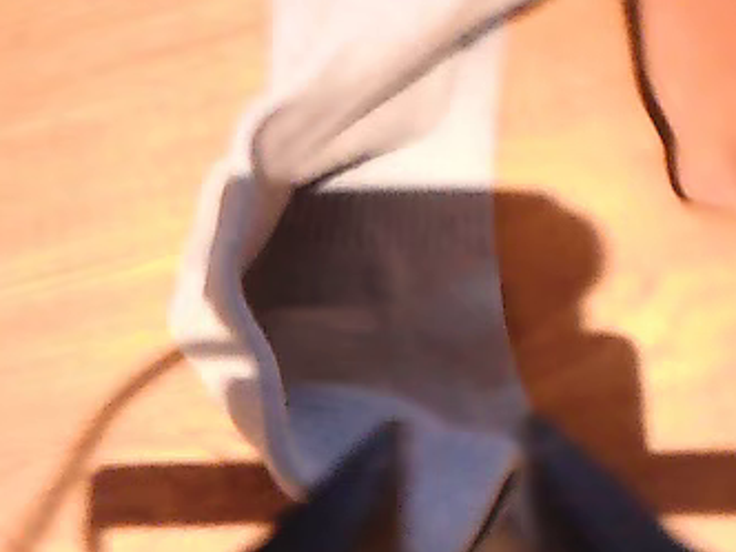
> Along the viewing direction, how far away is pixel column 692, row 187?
Approximately 27.4 centimeters
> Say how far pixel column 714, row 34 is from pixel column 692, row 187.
Approximately 4.9 centimeters
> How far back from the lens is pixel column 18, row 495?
Approximately 27.9 centimeters
